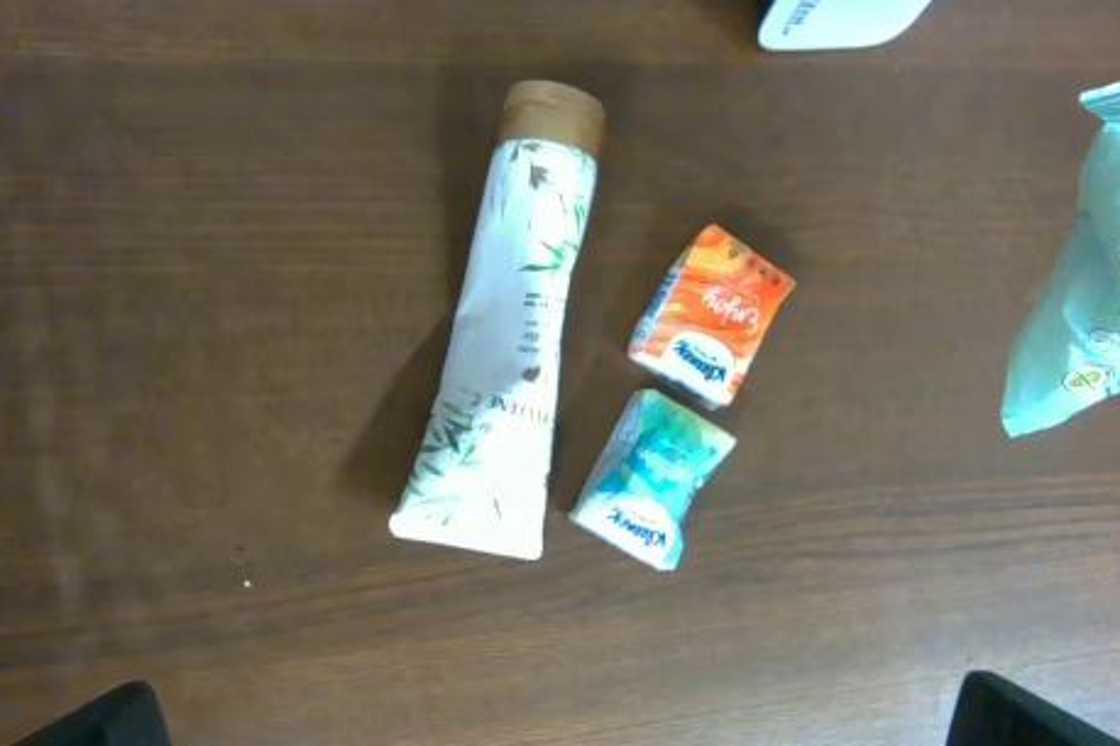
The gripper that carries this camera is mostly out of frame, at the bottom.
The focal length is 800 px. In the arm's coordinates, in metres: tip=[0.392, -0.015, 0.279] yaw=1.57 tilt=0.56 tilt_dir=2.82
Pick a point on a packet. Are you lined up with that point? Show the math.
Packet: pixel (663, 453)
Spot straight below the gripper: (442, 557)
Gap right in the image ≈ 0.098 m
Gap up in the image ≈ 0.050 m
Image right, in the arm's axes = (cos(yaw), sin(yaw)) = (cos(1.57), sin(1.57)) = (0.001, 1.000)
Image up, in the arm's axes = (-sin(yaw), cos(yaw)) = (-1.000, 0.001)
Move = gap right × image right + gap up × image up = 0.098 × (0.001, 1.000) + 0.050 × (-1.000, 0.001) = (-0.050, 0.098) m
Goal = tip + move = (0.392, -0.015) + (-0.050, 0.098) = (0.342, 0.083) m
Length of the move = √((-0.050)² + 0.098²) = 0.110 m
Lined up (within 0.02 m)? 0.110 ≥ 0.02, so no
